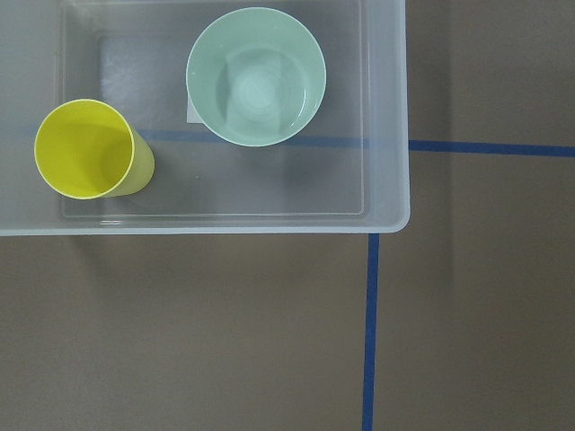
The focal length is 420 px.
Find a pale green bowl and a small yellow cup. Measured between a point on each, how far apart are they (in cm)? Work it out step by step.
Pale green bowl: pixel (256, 71), depth ≈ 39.9 cm
Small yellow cup: pixel (91, 156), depth ≈ 37.7 cm
Difference in the image plane ≈ 17.0 cm
Depth difference = 39.9 − 37.7 = 2.2 cm
Total distance = √(difference in the image plane² + depth difference²) = √(17.0² + 2.2²) = 17.1 cm
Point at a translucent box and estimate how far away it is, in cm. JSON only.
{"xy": [336, 179], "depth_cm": 39.7}
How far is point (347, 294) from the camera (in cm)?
39.4
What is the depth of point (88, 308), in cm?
39.5
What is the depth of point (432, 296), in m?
0.393
